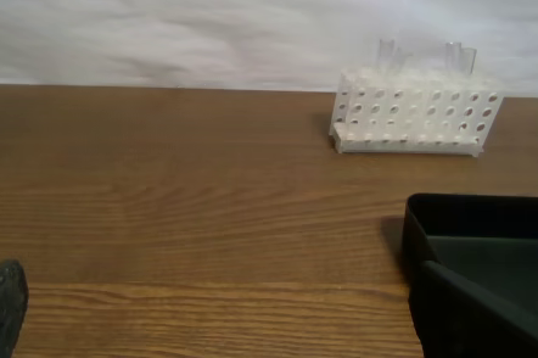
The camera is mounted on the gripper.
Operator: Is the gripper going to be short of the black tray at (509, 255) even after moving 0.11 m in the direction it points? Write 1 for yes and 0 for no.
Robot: 1
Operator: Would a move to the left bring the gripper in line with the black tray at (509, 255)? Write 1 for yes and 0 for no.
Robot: 0
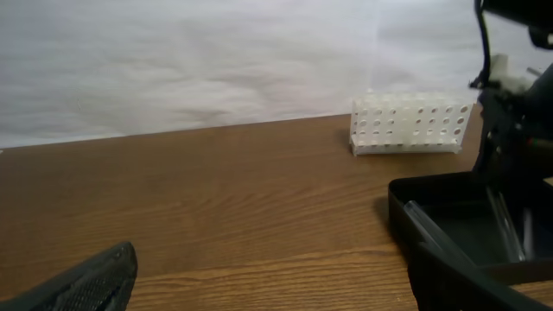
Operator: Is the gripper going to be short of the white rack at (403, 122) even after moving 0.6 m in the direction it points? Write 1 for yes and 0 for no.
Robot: 0
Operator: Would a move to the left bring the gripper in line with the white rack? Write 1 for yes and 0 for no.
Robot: 0
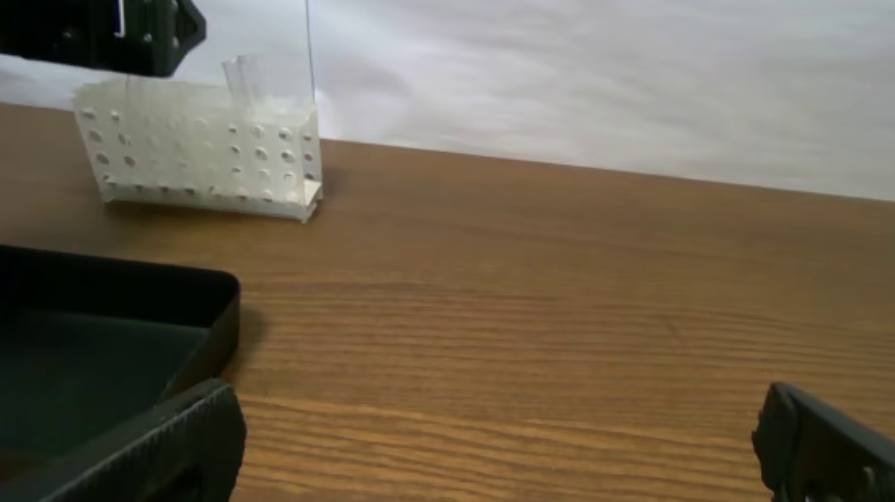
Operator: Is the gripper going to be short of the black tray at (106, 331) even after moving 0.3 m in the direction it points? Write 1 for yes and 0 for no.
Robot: 0
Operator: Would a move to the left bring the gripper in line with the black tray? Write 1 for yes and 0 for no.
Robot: 1
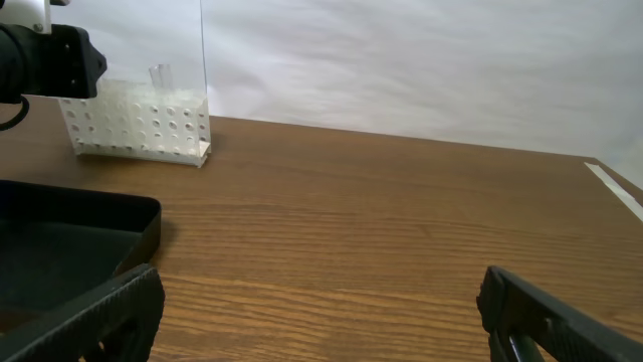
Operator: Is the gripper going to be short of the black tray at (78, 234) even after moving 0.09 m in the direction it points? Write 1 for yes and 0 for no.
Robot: 1
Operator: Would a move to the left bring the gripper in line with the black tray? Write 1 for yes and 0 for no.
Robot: 1
